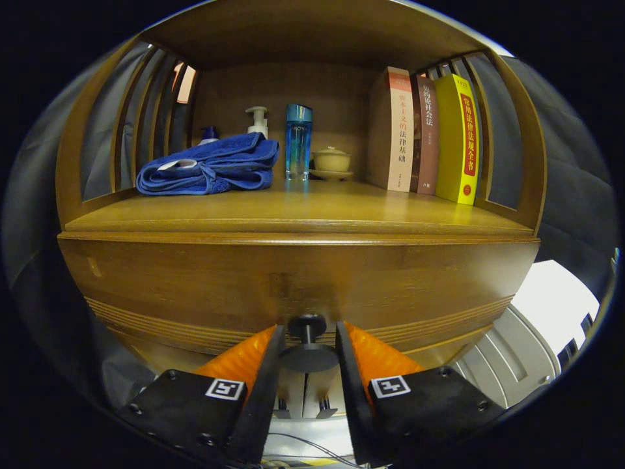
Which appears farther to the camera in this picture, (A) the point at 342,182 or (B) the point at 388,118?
(A) the point at 342,182

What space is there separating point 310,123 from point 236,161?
23.3 centimetres

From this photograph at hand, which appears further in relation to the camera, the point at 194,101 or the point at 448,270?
the point at 194,101

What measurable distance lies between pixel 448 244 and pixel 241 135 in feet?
0.985

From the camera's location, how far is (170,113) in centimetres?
28.1

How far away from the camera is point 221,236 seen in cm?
12.1

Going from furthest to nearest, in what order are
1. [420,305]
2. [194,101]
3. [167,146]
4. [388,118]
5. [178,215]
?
[194,101] > [167,146] > [388,118] > [420,305] > [178,215]

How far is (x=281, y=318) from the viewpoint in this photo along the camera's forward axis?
141 millimetres

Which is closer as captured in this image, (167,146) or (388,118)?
(388,118)

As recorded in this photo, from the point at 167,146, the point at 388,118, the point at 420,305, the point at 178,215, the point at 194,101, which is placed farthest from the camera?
the point at 194,101

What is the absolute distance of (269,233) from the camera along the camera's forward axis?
12.5cm

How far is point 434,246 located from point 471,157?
0.790 feet

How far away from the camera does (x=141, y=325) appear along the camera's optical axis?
138 mm

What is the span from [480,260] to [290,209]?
6.83 inches

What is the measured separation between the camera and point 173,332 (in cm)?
14.2

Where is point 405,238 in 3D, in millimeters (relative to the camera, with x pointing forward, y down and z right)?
(133, 2, 62)

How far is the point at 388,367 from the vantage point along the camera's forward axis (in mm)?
78

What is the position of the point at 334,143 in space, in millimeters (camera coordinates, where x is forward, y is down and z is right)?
(440, -236, 50)

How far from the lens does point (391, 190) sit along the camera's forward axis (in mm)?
317

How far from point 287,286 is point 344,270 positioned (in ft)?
0.126

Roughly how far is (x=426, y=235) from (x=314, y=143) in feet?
1.274

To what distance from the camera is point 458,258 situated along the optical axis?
0.463ft

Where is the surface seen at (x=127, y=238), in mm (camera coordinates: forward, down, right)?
(112, 1, -135)
